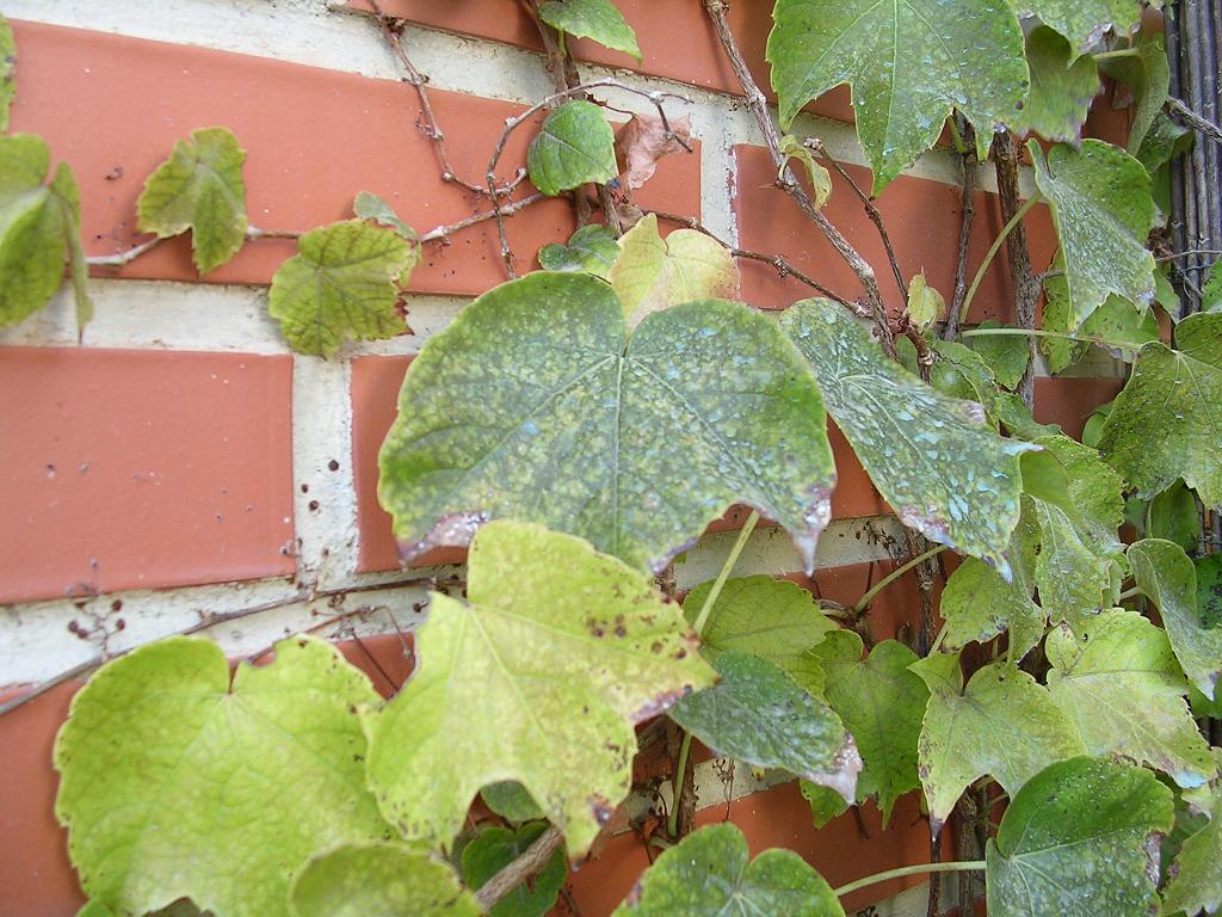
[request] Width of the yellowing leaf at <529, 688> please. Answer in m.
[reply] About 0.095 m.
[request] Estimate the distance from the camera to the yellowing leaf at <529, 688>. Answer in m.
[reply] About 0.331 m.
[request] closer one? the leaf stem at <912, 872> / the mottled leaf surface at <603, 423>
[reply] The mottled leaf surface.
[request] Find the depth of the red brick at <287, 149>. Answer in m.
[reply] About 0.378 m.
